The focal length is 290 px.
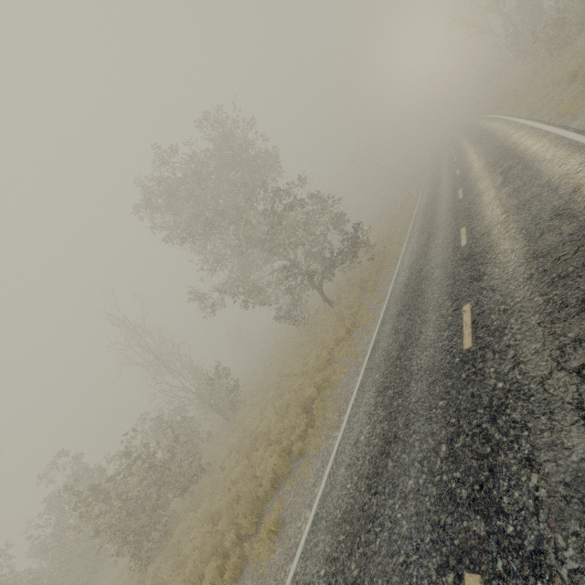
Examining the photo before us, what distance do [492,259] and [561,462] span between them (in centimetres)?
535

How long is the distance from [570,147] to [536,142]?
131 inches

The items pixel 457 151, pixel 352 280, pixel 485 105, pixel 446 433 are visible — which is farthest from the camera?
pixel 485 105

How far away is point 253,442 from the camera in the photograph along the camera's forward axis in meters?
13.6

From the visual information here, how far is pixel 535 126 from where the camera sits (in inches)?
500

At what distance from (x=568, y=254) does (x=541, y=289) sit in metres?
0.86

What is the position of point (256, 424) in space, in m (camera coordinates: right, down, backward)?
(-1.74, 6.38, -14.13)

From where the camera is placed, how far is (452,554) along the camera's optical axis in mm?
3236

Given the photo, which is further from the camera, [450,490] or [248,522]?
[248,522]

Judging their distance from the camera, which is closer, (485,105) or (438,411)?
(438,411)

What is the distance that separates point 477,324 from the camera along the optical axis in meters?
5.82

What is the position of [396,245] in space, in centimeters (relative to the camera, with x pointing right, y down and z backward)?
(662, -301, -1867)

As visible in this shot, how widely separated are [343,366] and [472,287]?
17.2 ft

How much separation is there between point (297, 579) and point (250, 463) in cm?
705

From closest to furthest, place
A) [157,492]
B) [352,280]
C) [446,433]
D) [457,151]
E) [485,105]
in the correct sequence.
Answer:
1. [446,433]
2. [157,492]
3. [352,280]
4. [457,151]
5. [485,105]

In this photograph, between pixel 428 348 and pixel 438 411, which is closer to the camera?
pixel 438 411

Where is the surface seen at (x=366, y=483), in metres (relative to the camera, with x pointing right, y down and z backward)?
(1.32, 3.38, -5.19)

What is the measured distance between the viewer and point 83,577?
16453mm

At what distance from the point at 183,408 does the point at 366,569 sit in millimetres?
18862

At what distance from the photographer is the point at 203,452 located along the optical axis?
20312 mm

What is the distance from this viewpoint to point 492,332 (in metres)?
5.32
